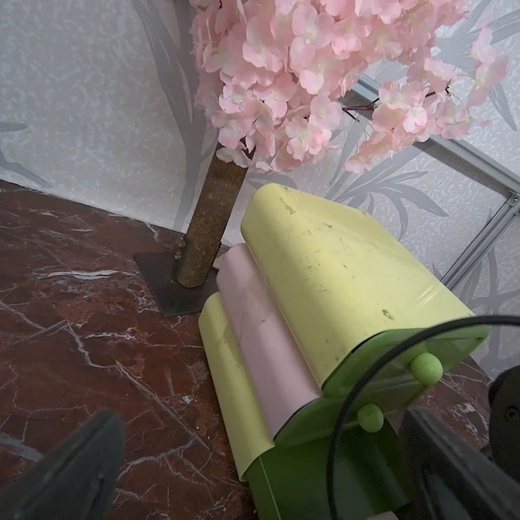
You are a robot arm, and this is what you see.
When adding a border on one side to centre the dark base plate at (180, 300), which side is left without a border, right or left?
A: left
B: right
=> B
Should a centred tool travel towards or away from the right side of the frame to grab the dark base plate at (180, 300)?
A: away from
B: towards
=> A
